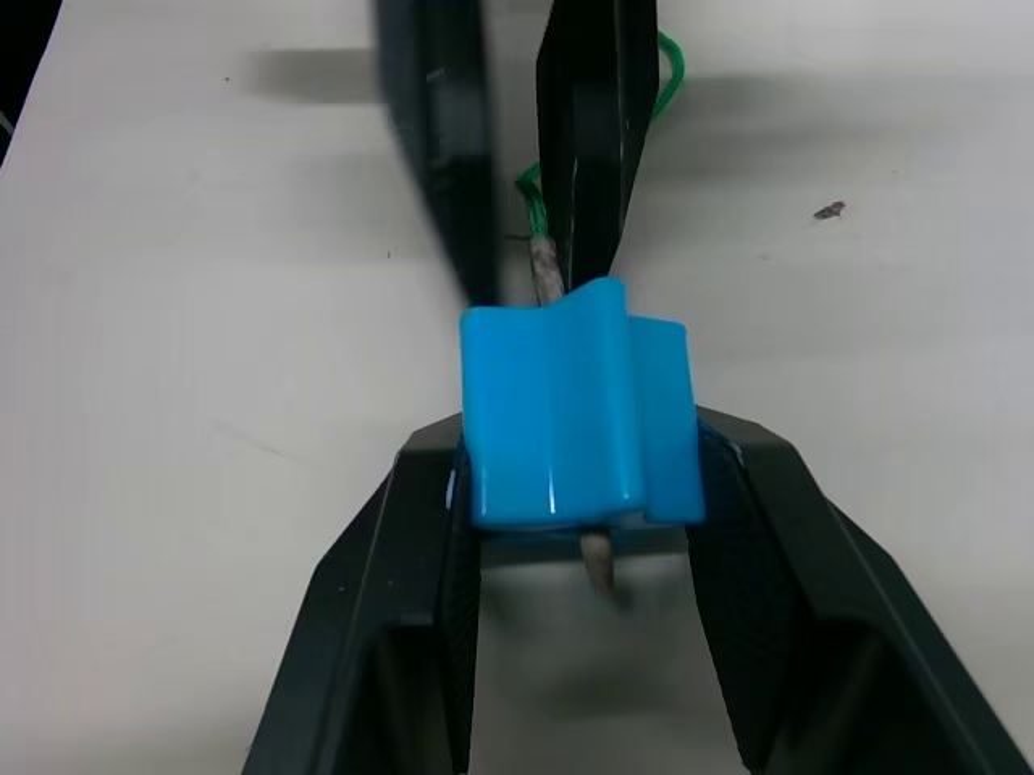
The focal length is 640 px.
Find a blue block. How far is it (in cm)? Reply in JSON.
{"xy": [579, 423], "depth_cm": 7.6}
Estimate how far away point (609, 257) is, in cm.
9.8
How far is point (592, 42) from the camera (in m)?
0.094
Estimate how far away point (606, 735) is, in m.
0.082
